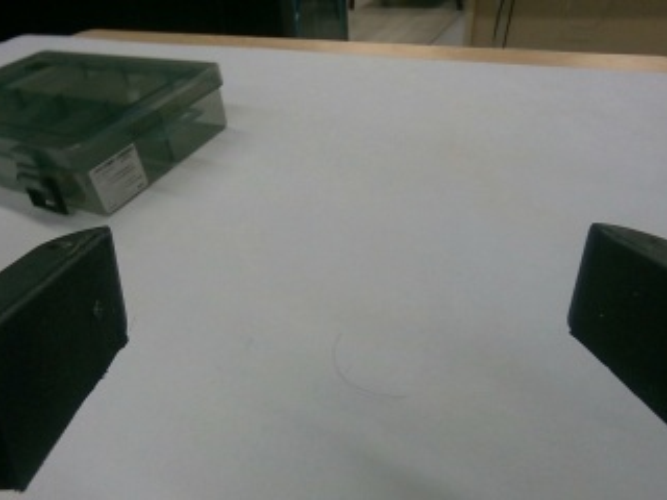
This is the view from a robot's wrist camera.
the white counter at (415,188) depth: 260 mm
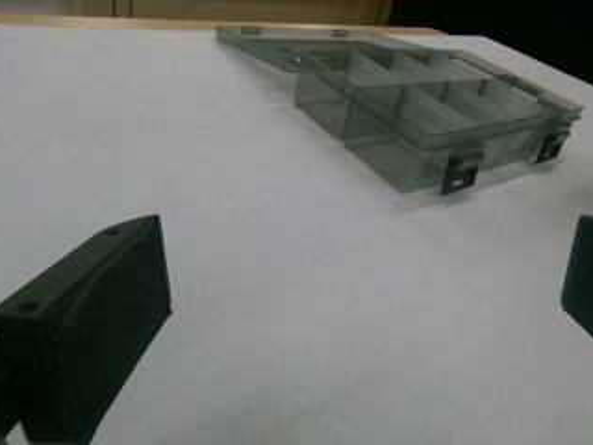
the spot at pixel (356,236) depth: 204 mm
